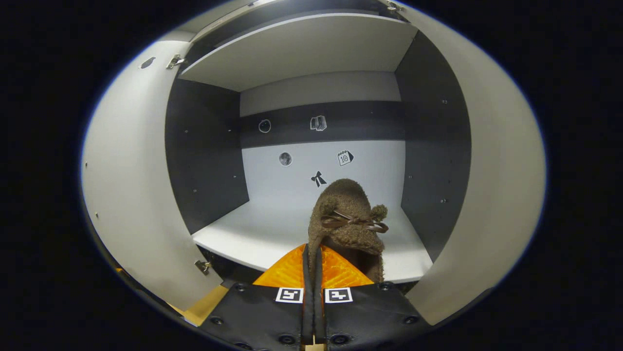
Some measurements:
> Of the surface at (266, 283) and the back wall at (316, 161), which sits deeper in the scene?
The back wall at (316, 161).
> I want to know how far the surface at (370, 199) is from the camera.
40.9 cm.
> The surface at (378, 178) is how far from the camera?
38.8 cm.
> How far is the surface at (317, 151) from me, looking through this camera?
40.7 cm.
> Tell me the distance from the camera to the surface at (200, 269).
23.8 cm.
